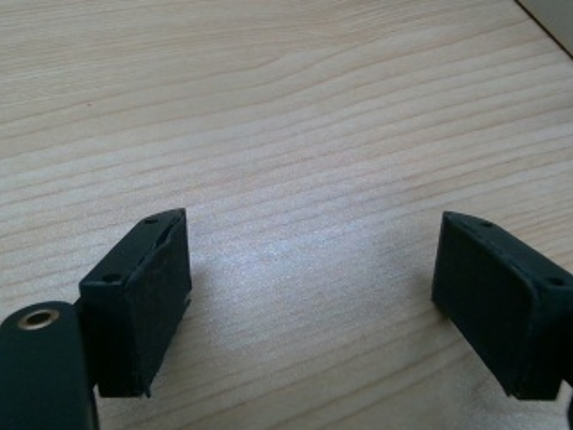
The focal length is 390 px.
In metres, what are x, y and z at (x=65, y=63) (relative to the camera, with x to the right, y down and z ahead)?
(-0.086, -0.058, 0.147)

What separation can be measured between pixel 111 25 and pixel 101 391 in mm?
147

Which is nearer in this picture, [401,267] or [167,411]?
[167,411]

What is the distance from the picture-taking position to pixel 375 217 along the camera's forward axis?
0.119 meters

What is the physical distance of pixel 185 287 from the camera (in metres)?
0.095

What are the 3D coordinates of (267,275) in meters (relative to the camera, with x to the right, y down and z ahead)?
(-0.005, 0.017, 0.109)

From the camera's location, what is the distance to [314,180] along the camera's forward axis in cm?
12.5

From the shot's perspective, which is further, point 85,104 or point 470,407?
point 85,104

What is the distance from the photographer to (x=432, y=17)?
168 millimetres

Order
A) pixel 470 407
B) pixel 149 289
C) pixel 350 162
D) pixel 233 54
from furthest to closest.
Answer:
pixel 233 54
pixel 350 162
pixel 470 407
pixel 149 289

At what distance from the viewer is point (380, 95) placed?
0.473 feet

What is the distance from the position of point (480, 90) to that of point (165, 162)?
0.387ft

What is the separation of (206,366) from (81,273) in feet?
0.146

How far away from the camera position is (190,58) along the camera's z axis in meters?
0.150

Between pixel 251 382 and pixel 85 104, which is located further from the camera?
pixel 85 104

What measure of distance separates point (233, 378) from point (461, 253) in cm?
6.0

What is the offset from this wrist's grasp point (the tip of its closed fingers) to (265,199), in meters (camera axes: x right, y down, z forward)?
(-0.013, -0.012, 0.007)

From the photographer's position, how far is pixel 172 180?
12.3cm

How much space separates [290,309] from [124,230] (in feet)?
0.178

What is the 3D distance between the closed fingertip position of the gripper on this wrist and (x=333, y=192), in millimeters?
19

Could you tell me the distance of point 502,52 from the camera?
0.519 ft

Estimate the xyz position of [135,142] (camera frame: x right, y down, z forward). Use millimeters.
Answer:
(-51, -24, 129)

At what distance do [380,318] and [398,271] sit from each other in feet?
0.048

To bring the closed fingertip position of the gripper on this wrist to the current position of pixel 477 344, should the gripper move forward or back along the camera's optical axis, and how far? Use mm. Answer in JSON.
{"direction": "back", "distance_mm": 37}

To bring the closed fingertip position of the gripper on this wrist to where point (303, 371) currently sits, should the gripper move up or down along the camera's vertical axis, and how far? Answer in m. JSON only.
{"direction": "down", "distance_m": 0.031}

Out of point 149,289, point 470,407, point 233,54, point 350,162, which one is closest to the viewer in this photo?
point 149,289

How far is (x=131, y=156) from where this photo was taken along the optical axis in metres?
0.126
